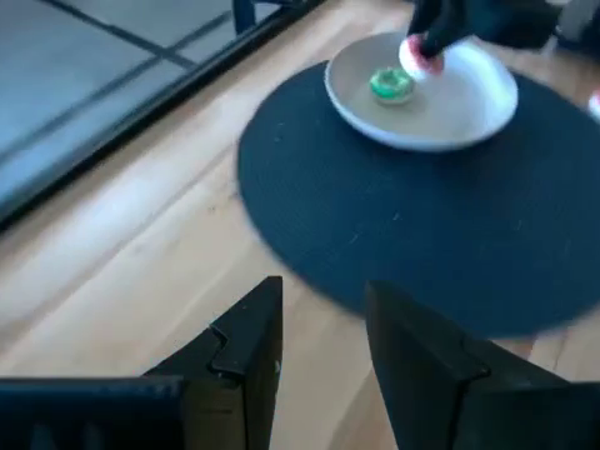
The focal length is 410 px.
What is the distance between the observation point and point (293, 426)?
10.25 inches

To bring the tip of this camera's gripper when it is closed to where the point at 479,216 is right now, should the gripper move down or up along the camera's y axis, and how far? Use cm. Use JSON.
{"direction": "up", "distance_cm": 2.7}

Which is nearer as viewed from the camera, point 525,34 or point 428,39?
point 525,34

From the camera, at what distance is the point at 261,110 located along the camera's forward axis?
1.473 feet

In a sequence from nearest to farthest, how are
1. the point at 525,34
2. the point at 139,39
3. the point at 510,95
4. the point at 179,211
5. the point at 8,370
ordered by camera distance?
1. the point at 8,370
2. the point at 525,34
3. the point at 179,211
4. the point at 510,95
5. the point at 139,39

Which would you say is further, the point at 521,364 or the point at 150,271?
the point at 150,271

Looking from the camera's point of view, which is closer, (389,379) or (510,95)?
(389,379)

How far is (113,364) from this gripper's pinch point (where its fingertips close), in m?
0.238

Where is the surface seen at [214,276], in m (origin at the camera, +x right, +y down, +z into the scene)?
(-0.069, 0.042, 0.326)

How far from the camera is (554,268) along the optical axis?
1.085ft

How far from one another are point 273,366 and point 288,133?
1.205 ft

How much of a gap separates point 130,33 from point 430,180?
89.60 inches

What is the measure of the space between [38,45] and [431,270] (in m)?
2.463

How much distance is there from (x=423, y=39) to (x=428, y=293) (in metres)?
0.244

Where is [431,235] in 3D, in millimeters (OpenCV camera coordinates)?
(113, 9, 349)

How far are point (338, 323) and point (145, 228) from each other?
0.186m

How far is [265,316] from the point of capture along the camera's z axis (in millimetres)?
79

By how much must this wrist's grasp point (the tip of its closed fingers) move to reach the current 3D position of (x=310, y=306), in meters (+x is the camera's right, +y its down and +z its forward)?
(-0.001, 0.042, 0.200)

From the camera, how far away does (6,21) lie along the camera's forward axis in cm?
219.9

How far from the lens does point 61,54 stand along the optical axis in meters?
2.020

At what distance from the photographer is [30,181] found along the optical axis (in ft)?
1.220

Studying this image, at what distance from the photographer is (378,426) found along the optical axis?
0.261 meters

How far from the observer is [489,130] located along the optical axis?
0.397 meters

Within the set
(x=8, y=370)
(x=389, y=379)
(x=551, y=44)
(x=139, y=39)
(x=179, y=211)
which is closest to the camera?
(x=389, y=379)

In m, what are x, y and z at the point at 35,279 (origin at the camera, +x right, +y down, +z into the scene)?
(-0.215, 0.044, 0.324)

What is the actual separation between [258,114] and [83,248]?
0.224 metres

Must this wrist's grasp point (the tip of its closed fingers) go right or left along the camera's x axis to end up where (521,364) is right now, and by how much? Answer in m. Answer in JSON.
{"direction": "right", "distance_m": 0.026}
